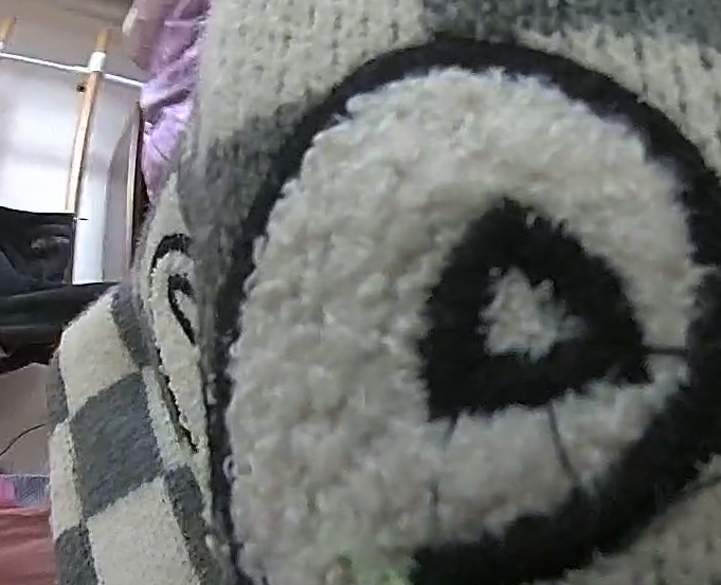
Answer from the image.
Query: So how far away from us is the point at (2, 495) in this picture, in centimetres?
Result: The camera is 144.6 cm from the point at (2, 495).
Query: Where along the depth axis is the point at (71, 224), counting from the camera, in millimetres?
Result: The depth is 1963 mm.
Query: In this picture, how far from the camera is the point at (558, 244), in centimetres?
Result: Depth: 5.2 cm.
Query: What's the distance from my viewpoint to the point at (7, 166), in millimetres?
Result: It's roughly 2474 mm from the lens.
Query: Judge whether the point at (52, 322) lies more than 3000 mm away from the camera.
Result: No
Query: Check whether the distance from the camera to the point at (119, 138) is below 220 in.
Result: Yes
